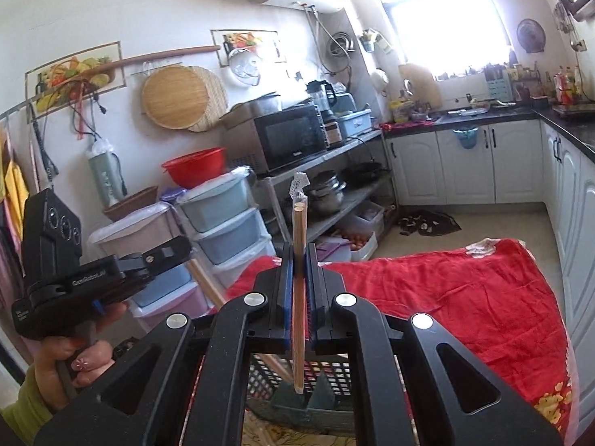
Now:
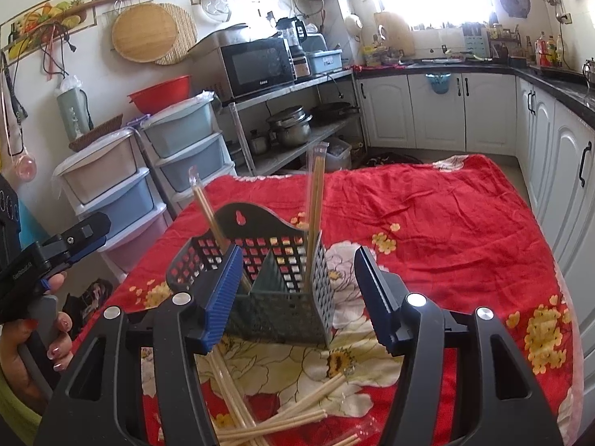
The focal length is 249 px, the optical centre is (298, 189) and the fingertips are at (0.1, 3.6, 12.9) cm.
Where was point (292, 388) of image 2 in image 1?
out of view
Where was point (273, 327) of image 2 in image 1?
[319, 422]
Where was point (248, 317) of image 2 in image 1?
[300, 416]
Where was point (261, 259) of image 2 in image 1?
[314, 376]
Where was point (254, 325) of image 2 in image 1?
[303, 420]
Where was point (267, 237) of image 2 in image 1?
[318, 361]
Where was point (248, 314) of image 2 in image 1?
[301, 417]
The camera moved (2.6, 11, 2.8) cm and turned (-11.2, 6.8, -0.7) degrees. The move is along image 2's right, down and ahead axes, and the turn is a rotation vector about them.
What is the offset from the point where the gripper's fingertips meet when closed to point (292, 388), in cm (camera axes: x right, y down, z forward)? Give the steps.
Match in image 1: out of view, so can't triangulate
Depth by eye ≈ 19.6 cm
Right of the camera ≈ -0.6 cm
Down from the camera ≈ 20.5 cm
From the fingertips = (right, down, depth) - fingertips = (-0.6, 20.5, 19.6) - (0.1, 3.6, 12.9) = (-0.7, 16.9, 6.7) cm
Would the fingertips close on that exact spot? no
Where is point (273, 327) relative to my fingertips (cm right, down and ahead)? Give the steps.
Match in image 1: (319, 422)
Lens distortion: too large to triangulate
Depth by eye ≈ 24.1 cm
Right of the camera ≈ -2.8 cm
Down from the camera ≈ 15.0 cm
From the fingertips = (right, down, depth) - fingertips = (-2.8, 15.0, 24.1) - (0.1, 3.6, 12.9) = (-2.9, 11.4, 11.2) cm
Would the fingertips close on that exact spot? no
